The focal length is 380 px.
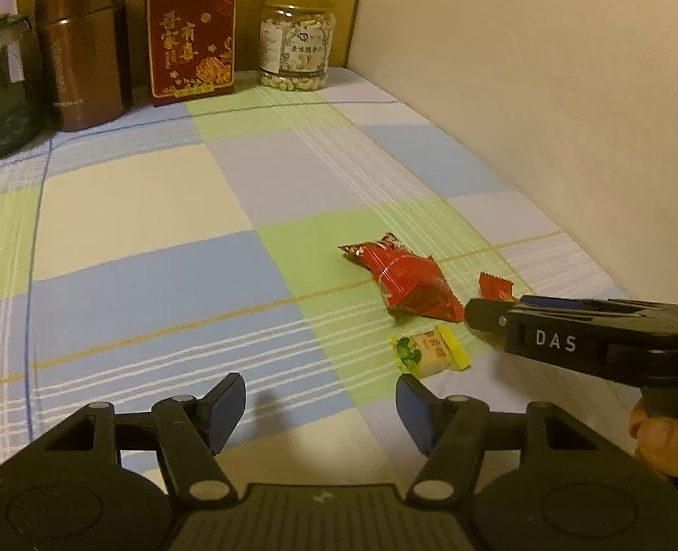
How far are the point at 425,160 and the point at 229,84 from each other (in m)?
0.264

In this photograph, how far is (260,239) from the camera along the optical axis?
0.267m

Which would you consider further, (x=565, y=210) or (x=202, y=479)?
(x=565, y=210)

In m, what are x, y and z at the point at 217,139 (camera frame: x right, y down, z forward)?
(-0.121, -0.139, 0.359)

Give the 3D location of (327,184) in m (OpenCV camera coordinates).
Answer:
(-0.010, -0.080, 0.329)

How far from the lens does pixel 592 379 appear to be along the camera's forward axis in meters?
0.226

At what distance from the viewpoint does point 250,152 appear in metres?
0.348

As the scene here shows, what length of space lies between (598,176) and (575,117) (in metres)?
0.063

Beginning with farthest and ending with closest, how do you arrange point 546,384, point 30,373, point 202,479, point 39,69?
point 39,69 → point 546,384 → point 30,373 → point 202,479

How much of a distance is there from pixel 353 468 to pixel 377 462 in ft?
0.040

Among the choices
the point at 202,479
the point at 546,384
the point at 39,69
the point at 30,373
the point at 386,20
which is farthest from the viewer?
the point at 386,20

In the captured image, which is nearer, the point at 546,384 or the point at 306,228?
the point at 546,384

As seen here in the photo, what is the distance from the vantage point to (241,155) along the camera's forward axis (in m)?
0.343

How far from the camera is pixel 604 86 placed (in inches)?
10.44

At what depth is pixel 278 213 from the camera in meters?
0.290

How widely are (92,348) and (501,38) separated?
47.7 centimetres

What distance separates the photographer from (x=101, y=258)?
0.756 ft

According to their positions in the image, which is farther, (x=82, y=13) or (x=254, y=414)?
(x=82, y=13)

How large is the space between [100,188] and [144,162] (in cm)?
5.1

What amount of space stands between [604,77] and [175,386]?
16.74 inches

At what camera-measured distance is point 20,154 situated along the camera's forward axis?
1.009 ft

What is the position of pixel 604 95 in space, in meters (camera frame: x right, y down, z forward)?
(0.254, -0.172, 0.269)

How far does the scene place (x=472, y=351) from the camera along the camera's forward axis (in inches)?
8.94
